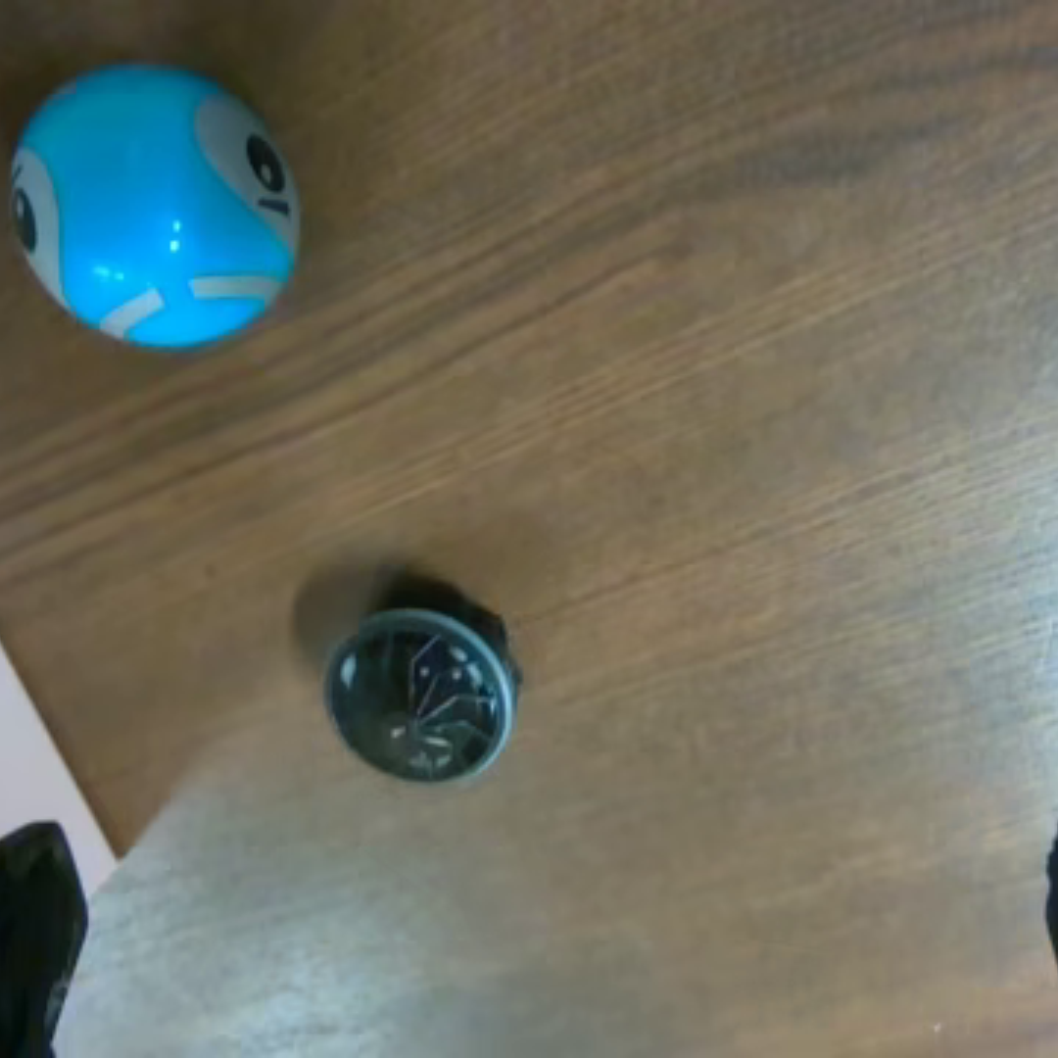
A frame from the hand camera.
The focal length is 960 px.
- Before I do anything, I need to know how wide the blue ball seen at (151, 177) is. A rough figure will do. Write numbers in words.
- Six centimetres.
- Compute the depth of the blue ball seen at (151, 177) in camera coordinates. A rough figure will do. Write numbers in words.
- Nineteen centimetres.
